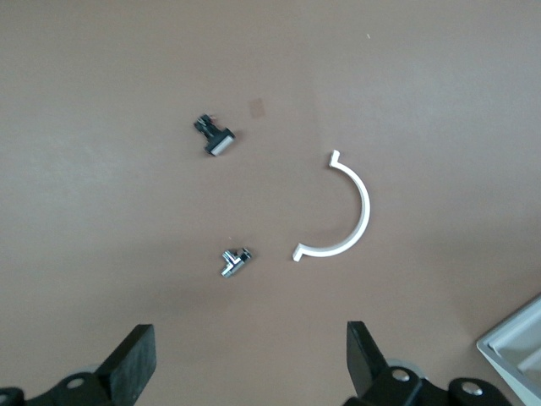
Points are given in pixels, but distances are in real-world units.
Between the spot at pixel 13,106 and the spot at pixel 402,244, what's the distance? Tell me briefly. Answer: About 708 millimetres.
The spot at pixel 181,23 is how far from the spot at pixel 292,287? Tell me briefly. Answer: I'd say 482 millimetres.
Has the spot at pixel 13,106 got more than 390 millimetres of space between it and the camera? Reply YES or NO. Answer: YES.
depth of the spot at pixel 238,247
Tell me briefly. Answer: The spot at pixel 238,247 sits about 573 millimetres away.
